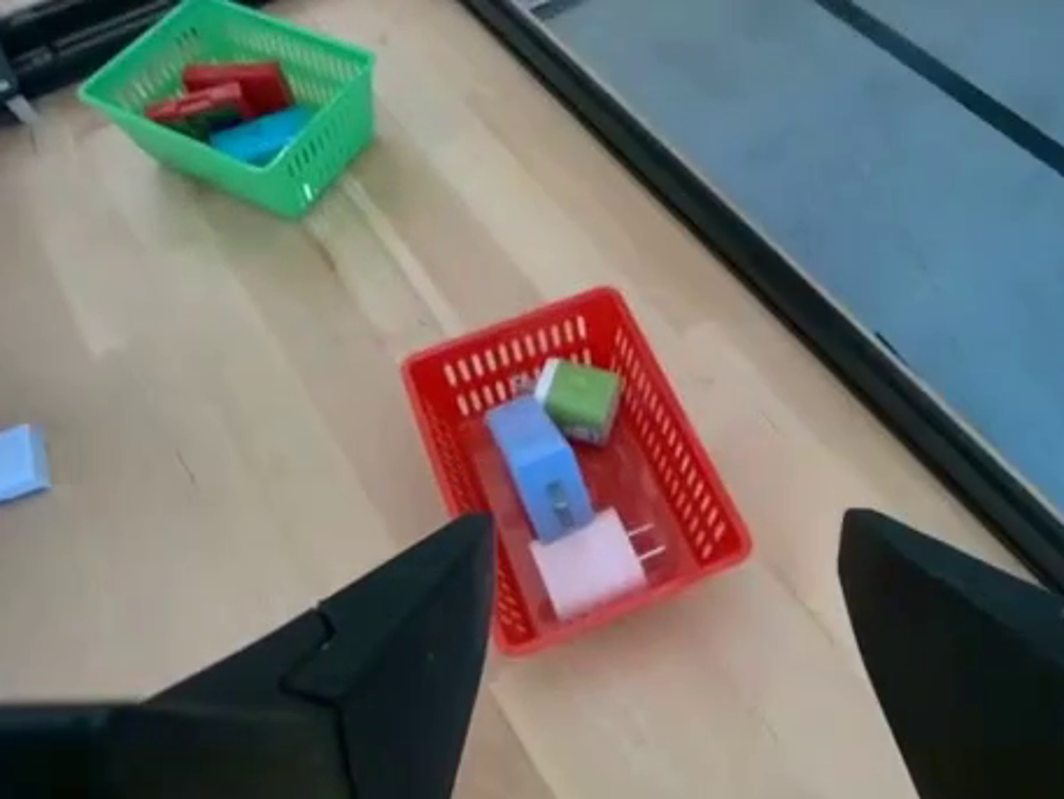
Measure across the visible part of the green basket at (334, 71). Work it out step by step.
Physical size ≈ 15.6 cm
Opposite edges: (130, 47), (360, 149)
Size in pixels = √((360 - 130)² + (149 - 47)²) = 252 px
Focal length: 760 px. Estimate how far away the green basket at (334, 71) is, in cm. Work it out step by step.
Depth = focal length · physical size / size in pixels = 760 · 15.6 / 252 = 47.0 cm
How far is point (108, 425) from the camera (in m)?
0.415
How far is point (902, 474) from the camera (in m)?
0.390
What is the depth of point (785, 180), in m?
1.605
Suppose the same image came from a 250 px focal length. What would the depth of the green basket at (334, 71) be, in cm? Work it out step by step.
Depth = focal length · physical size / size in pixels = 250 · 15.6 / 252 = 15.5 cm
